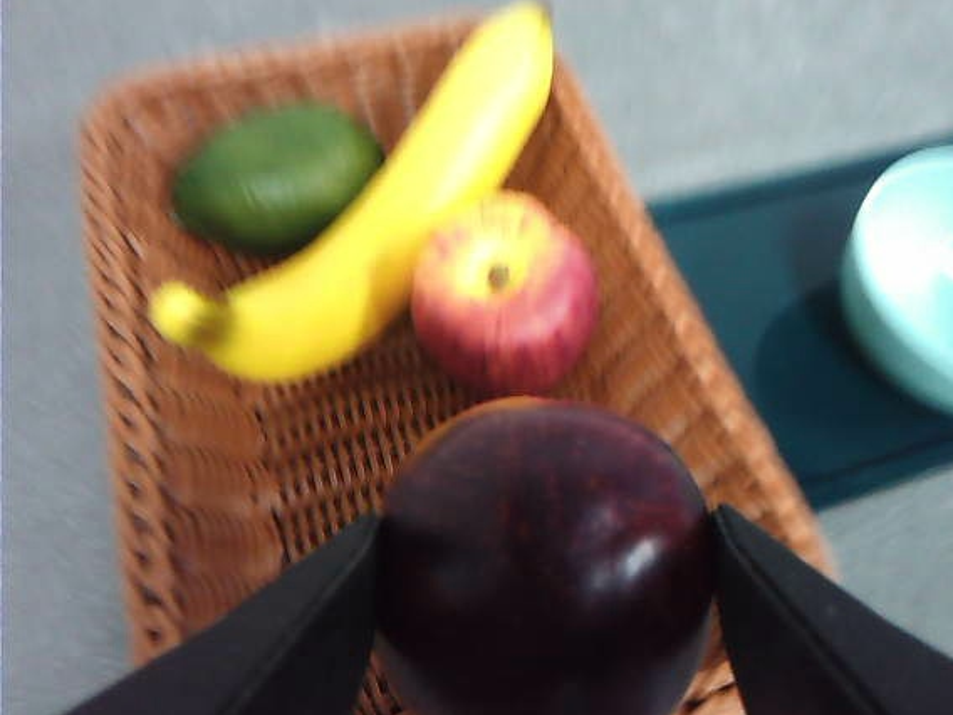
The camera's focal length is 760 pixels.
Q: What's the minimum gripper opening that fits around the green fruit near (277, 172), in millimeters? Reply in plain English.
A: Approximately 75 mm.
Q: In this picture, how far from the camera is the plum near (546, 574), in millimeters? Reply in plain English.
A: The plum near (546, 574) sits about 99 mm away.
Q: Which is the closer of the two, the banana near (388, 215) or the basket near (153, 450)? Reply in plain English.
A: The basket, it seems.
